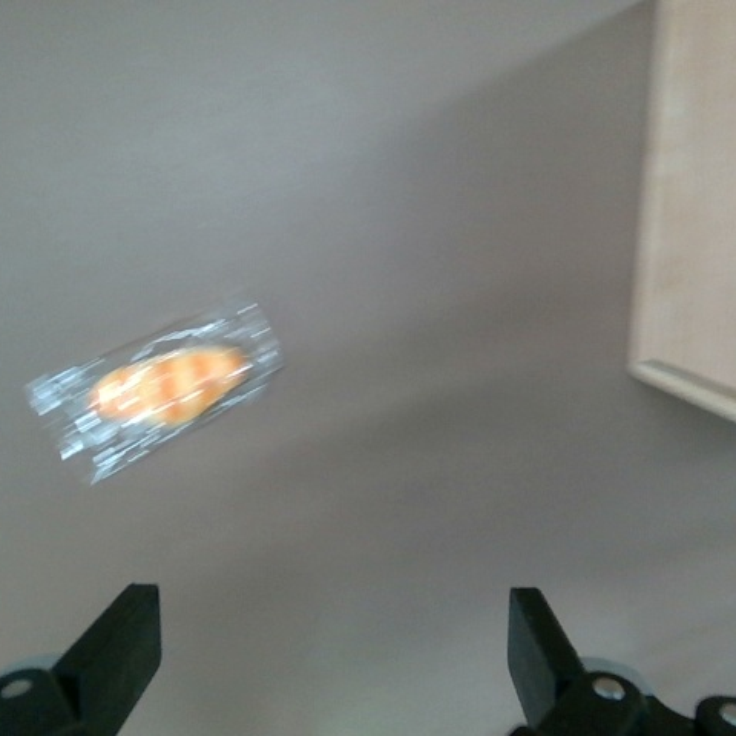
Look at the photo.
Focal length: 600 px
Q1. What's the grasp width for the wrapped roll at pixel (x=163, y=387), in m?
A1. ~0.088 metres.

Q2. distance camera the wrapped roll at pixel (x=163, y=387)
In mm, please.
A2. ~507 millimetres.

